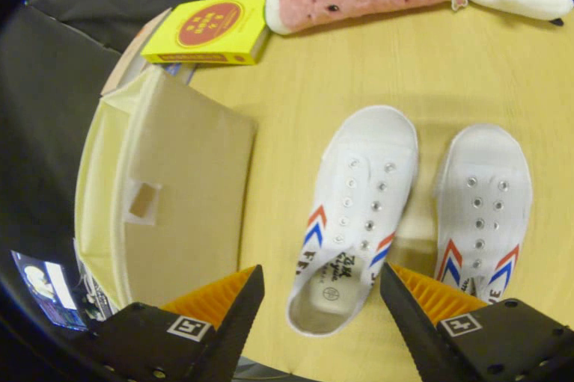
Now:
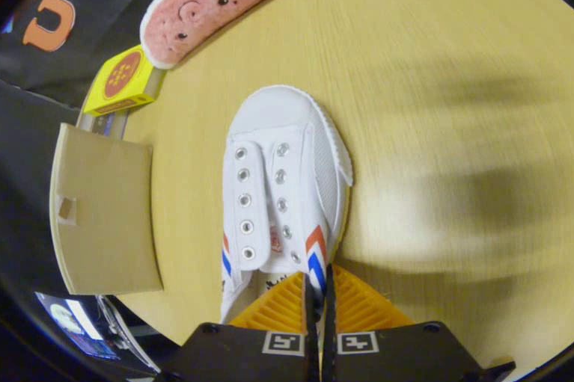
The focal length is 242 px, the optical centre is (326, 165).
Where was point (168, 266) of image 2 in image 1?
[268, 262]
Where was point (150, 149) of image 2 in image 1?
[255, 125]
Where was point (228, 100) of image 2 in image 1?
[403, 105]
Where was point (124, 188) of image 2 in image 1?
[222, 165]
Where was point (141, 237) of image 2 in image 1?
[230, 225]
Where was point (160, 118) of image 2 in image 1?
[272, 87]
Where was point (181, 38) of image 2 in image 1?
[330, 10]
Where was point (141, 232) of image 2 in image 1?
[231, 220]
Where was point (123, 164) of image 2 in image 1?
[224, 135]
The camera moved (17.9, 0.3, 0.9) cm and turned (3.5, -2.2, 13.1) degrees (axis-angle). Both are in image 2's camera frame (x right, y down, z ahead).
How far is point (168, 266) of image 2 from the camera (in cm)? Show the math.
Same point in image 1: (268, 262)
Lens distortion: too large to triangulate
Estimated depth ≈ 23.3 cm
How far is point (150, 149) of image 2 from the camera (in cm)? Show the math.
Same point in image 1: (255, 125)
Lens distortion: too large to triangulate
Estimated depth ≈ 30.4 cm
